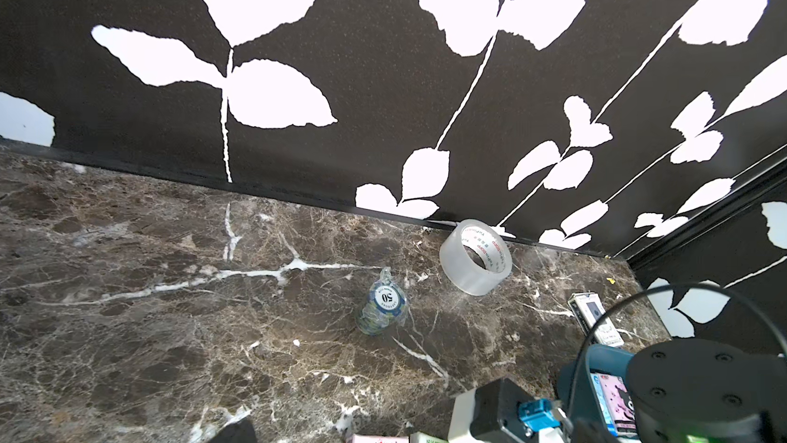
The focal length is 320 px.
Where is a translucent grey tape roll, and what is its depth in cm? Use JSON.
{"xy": [472, 277], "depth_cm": 43.6}
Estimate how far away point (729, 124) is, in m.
0.488
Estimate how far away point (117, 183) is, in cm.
30.8
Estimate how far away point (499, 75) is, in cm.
35.7
